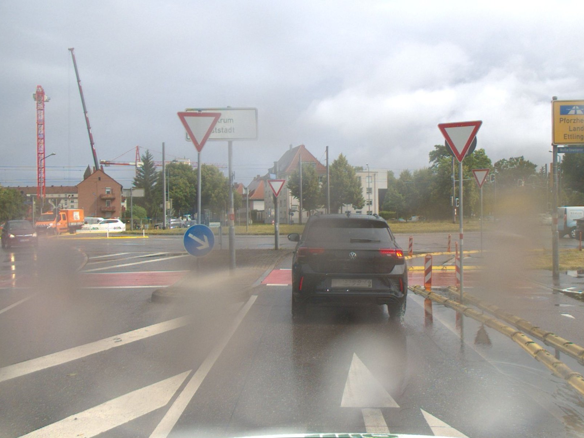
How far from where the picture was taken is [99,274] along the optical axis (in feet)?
58.4

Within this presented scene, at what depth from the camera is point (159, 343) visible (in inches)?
284

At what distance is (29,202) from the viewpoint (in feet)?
222

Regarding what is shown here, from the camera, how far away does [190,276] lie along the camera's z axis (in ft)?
52.3

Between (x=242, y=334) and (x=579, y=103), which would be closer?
(x=242, y=334)

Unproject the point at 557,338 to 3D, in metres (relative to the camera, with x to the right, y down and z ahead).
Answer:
(3.31, 1.42, 7.20)

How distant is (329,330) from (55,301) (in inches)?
245

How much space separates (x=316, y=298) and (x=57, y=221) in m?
48.4

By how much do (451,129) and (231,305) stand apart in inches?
203

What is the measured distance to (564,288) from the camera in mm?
12511

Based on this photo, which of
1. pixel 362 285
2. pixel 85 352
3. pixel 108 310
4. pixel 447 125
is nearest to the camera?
pixel 85 352

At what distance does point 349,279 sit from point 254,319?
57.0 inches

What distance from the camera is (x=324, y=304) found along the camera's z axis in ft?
27.3

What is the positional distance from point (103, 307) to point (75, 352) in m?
3.94

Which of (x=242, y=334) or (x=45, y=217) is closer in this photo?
(x=242, y=334)

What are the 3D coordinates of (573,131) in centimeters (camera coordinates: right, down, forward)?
(729, -215, 1491)

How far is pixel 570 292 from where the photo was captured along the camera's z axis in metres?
12.0

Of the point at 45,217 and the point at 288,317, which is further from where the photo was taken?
the point at 45,217

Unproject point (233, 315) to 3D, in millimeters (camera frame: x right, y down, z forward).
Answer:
(-884, 1398, 9018)

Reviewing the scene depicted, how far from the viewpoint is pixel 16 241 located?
35.8 meters

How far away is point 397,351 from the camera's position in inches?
325

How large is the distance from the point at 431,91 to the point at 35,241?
31.5 metres

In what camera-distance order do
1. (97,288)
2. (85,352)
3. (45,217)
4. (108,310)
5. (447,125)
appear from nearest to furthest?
1. (85,352)
2. (108,310)
3. (447,125)
4. (97,288)
5. (45,217)
